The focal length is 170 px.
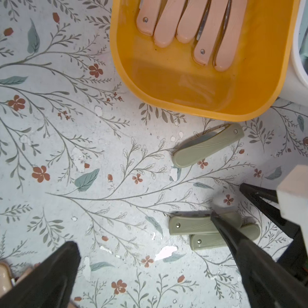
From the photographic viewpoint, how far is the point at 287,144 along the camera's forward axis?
0.232 m

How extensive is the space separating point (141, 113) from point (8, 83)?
146mm

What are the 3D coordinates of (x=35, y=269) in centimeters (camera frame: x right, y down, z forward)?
(-4.9, 4.5, 7.4)

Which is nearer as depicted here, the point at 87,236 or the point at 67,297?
the point at 67,297

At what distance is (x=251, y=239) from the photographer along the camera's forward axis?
23.7 centimetres

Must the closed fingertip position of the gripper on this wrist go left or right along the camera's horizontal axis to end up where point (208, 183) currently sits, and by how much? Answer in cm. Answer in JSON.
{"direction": "right", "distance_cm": 6.7}

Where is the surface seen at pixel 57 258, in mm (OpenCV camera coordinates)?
(-44, 45, 81)

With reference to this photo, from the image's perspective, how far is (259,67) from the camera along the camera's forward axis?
0.182m

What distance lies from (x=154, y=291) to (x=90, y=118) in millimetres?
224

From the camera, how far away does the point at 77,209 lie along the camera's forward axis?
214 mm

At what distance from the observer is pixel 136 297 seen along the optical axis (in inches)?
9.01

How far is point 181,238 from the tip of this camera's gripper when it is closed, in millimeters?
148

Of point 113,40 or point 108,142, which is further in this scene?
point 108,142

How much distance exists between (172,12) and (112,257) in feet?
0.924

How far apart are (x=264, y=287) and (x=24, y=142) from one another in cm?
24.3

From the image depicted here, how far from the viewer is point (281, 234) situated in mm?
242

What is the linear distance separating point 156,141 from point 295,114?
0.650 feet

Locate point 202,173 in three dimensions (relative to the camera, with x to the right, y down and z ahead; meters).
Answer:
(0.063, 0.024, 0.225)

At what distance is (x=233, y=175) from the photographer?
228 millimetres

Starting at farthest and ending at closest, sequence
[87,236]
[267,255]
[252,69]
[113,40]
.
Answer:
[87,236], [252,69], [113,40], [267,255]

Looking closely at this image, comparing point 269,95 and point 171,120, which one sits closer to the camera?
point 269,95

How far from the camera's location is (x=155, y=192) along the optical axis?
221 millimetres

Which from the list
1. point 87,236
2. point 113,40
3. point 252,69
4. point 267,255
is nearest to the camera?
point 267,255

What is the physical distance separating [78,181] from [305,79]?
264mm

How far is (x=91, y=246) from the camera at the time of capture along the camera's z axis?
0.218m

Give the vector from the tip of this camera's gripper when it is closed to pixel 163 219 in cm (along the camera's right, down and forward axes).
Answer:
(0.7, 3.0, 12.9)

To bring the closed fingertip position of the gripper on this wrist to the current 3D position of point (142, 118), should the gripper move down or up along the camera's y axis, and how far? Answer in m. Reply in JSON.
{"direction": "up", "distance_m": 0.091}
